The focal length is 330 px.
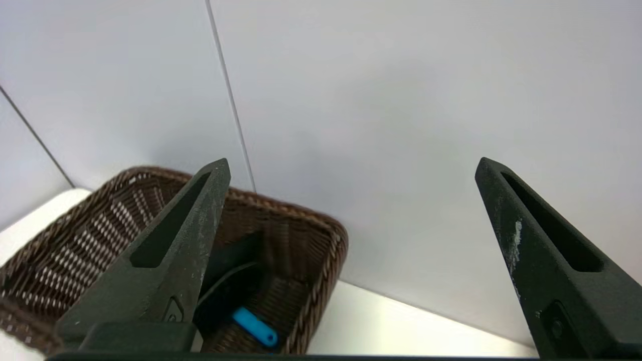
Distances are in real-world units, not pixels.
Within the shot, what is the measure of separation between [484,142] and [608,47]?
0.078 metres

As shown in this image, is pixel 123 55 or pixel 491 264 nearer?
pixel 491 264

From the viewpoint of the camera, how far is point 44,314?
0.962 feet

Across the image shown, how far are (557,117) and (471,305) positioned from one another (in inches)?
8.36

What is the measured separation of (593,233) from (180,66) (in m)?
0.355

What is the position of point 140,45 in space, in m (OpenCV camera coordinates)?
(-0.168, -0.126, 0.295)

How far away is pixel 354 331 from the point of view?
34.4 cm

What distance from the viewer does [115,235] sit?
0.380m

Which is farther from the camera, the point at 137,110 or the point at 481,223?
the point at 137,110

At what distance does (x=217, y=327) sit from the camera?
33.4 cm

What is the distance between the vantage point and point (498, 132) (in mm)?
212

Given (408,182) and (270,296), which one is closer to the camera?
(408,182)

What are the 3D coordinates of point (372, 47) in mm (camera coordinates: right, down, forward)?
(32, -88, 211)

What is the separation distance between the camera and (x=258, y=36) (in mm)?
241

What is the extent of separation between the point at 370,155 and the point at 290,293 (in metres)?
0.197

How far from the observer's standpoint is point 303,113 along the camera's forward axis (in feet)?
0.877

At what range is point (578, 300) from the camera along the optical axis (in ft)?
0.216

